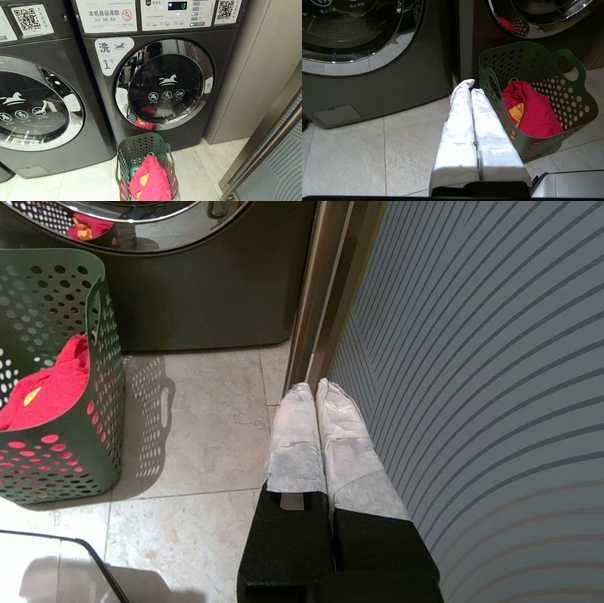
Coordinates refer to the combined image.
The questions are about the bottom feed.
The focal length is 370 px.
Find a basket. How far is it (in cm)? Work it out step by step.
Pixel: (1, 316)
Endpoints: (20, 249), (20, 504)
Size in pixels = 504 - 249 = 255 px
Real size: about 47.8 cm
Depth = focal length * real size / size in pixels = 370 * 47.8 / 255 = 69.4 cm
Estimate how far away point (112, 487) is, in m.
0.762
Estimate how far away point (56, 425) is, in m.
0.503
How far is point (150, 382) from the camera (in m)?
0.929
